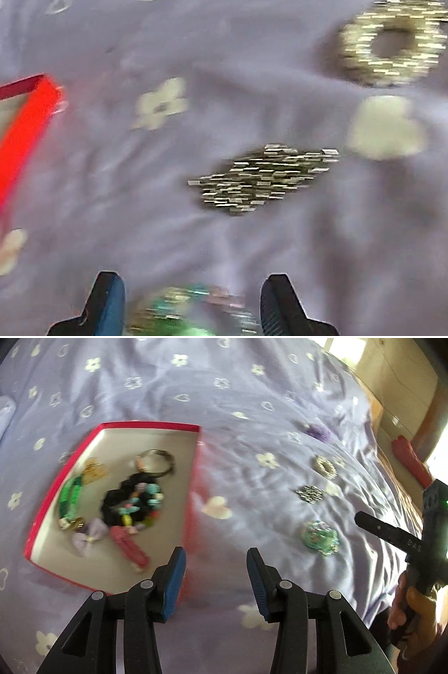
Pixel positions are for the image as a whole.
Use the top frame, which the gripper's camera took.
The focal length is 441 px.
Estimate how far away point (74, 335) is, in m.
0.09
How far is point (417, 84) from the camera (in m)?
0.20
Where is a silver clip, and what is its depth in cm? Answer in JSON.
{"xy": [263, 178], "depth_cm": 21.5}
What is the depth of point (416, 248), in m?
0.15
